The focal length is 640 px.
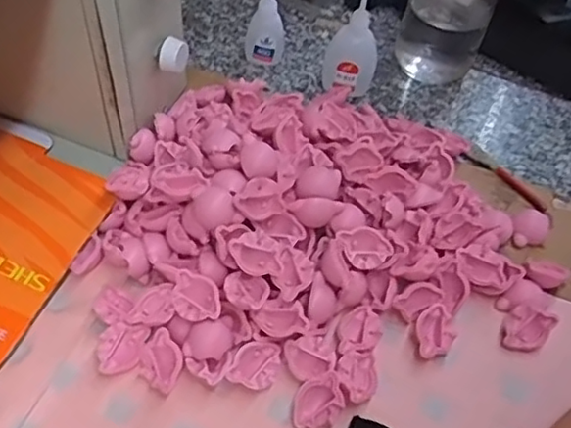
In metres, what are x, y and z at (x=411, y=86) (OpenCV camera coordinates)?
(0.113, -0.114, 0.579)

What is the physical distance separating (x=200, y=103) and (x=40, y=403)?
0.257 metres

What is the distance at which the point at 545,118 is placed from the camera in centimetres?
56.5

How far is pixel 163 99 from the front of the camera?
517 millimetres

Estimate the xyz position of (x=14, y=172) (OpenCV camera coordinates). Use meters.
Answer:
(-0.199, -0.030, 0.457)

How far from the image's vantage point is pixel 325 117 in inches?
18.56

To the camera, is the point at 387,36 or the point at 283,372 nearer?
the point at 283,372

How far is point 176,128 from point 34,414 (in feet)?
0.751

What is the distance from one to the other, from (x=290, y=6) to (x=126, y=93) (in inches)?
10.16

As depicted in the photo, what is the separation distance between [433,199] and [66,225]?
0.861 ft

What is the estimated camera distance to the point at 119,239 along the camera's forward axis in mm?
428

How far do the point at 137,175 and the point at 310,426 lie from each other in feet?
0.690

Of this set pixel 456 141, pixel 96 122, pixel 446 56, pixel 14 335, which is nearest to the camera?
pixel 14 335

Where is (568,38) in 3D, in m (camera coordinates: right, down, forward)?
(0.256, -0.159, 0.593)

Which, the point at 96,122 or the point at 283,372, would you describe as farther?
the point at 96,122

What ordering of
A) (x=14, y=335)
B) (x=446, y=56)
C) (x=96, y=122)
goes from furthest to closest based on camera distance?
(x=446, y=56), (x=96, y=122), (x=14, y=335)

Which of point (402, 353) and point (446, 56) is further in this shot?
point (446, 56)

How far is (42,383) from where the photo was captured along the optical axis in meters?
0.390

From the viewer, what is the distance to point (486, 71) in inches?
23.41

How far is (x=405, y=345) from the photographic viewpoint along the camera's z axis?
425mm

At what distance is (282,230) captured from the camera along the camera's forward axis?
1.413ft

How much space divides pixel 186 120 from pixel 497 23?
0.940 ft

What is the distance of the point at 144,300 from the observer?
1.340 ft
